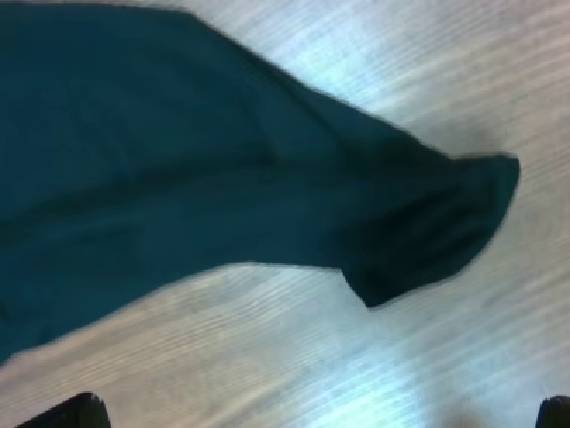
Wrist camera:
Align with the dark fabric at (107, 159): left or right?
left
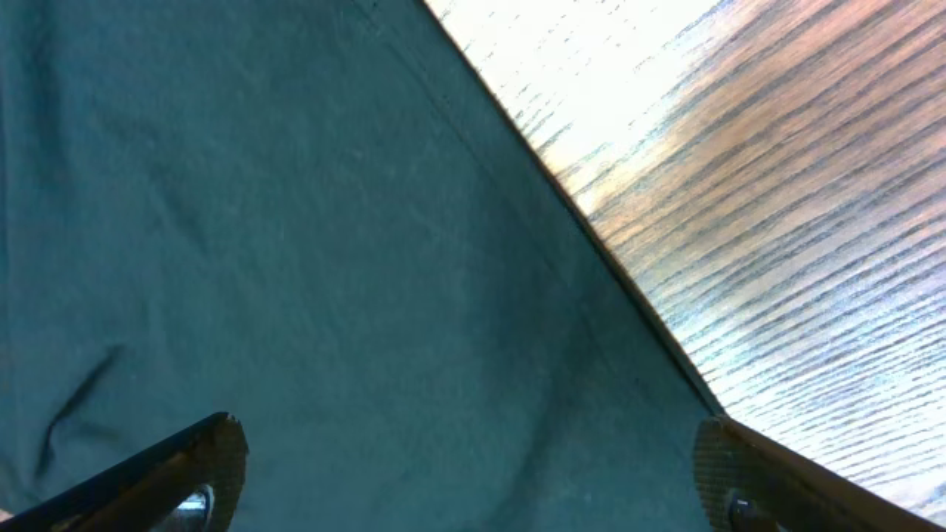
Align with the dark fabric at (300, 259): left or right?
left
